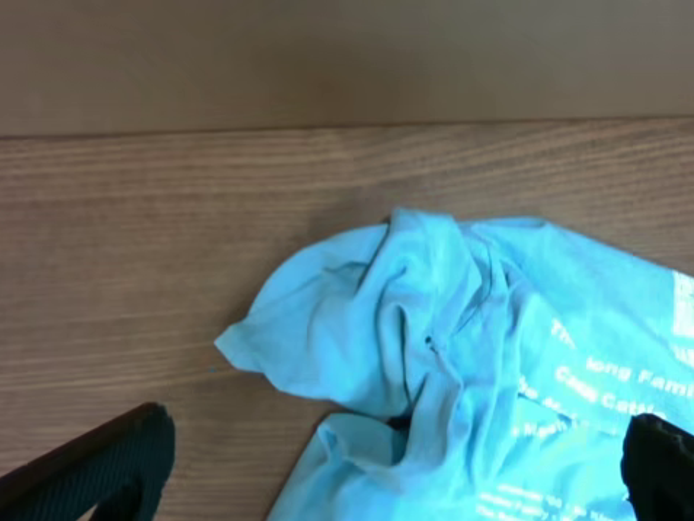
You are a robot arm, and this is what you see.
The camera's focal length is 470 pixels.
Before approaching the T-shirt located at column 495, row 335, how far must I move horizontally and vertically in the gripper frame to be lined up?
Right: 2.2 inches and down: 3.4 inches.
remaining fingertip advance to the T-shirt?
About 6.2 inches.
